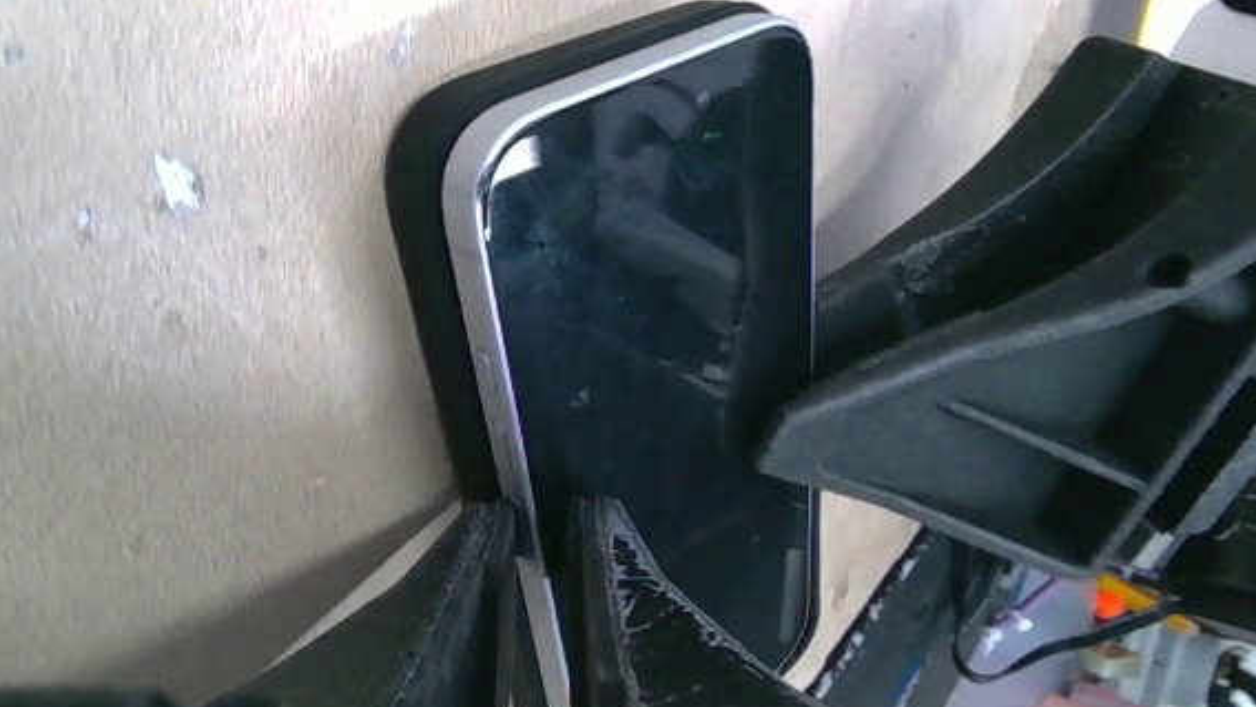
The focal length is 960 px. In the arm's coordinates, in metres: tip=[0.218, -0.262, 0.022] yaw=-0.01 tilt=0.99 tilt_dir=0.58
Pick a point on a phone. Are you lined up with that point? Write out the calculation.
Phone: at (605, 160)
Going straight down, the gripper lands at: (547, 520)
Gap right in the image ≈ 0.010 m
Gap up in the image ≈ 0.054 m
Image right, in the arm's axes = (cos(yaw), sin(yaw)) = (cos(-0.01), sin(-0.01)) = (1.000, -0.010)
Image up, in the arm's axes = (-sin(yaw), cos(yaw)) = (0.010, 1.000)
Move = gap right * image right + gap up * image up = 0.010 * (1.000, -0.010) + 0.054 * (0.010, 1.000) = (0.011, 0.054) m
Goal = tip + move = (0.218, -0.262) + (0.011, 0.054) = (0.229, -0.208) m
Length of the move = sqrt(0.011^2 + 0.054^2) = 0.055 m
Lined up (within 0.02 m)? 0.055 >= 0.02, so no
